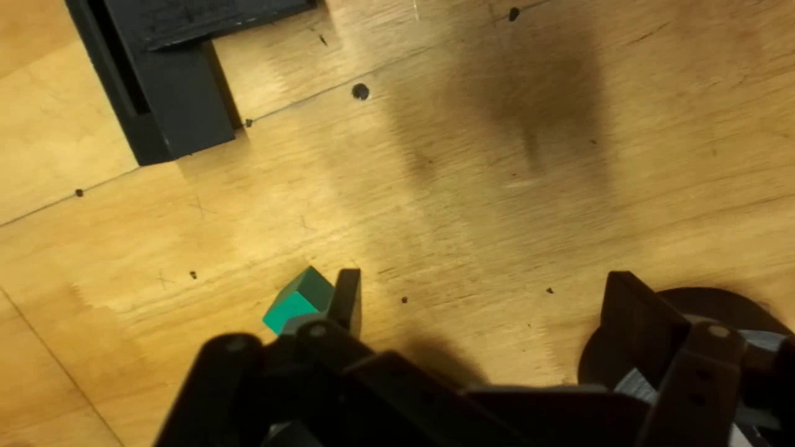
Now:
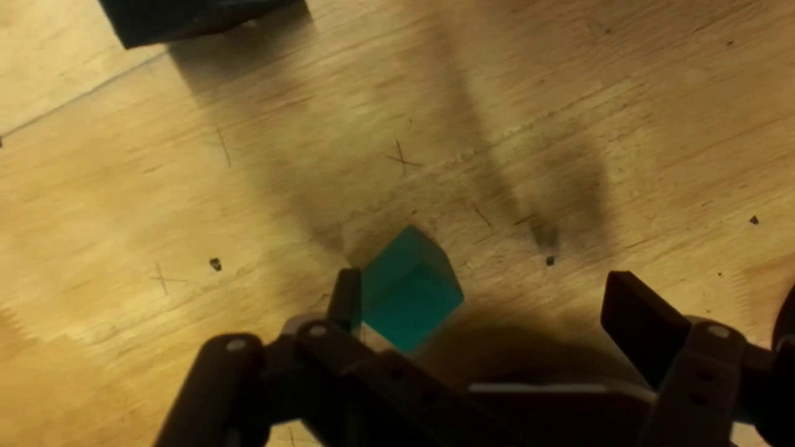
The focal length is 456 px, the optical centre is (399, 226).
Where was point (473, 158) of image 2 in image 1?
[349, 229]
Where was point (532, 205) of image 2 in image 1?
[389, 262]
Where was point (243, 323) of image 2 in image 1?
[208, 312]
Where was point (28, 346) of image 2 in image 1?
[86, 309]
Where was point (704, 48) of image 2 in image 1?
[497, 176]
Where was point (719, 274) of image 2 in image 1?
[528, 325]
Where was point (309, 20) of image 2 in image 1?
[249, 143]
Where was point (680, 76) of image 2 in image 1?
[482, 191]
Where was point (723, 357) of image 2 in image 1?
on the gripper
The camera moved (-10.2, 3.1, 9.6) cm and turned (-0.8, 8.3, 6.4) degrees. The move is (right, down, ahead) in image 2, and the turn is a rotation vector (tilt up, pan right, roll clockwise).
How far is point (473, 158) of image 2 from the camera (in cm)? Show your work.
Same point in image 1: (349, 229)
Lens distortion: small
Corrected for the turn = (349, 229) rotated by (0.8, -8.3, -6.4) degrees = (281, 232)
Shift in x = 281 - 473 = -192 px
Pixels from centre = 281 - 399 = -118 px
Depth = (focal length · move right - pixels from centre · move ahead) / shift = (456 · (-10.2) - (-118) · 9.6) / (-192) = (-4651.2 - (-1132.8)) / (-192) = -3518.4 / (-192) = 18.3 cm
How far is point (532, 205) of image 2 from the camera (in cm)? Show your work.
Same point in image 1: (389, 262)
Lens distortion: small
Corrected for the turn = (389, 262) rotated by (0.8, -8.3, -6.4) degrees = (326, 261)
Shift in x = 326 - 532 = -206 px
Pixels from centre = 326 - 399 = -73 px
Depth = (focal length · move right - pixels from centre · move ahead) / shift = (456 · (-10.2) - (-73) · 9.6) / (-206) = (-4651.2 - (-700.8)) / (-206) = -3950.4 / (-206) = 19.2 cm
